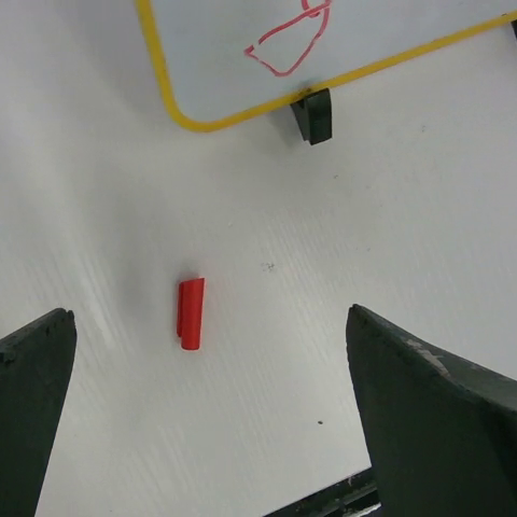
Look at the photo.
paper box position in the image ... not in view
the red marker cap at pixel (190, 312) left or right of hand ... left
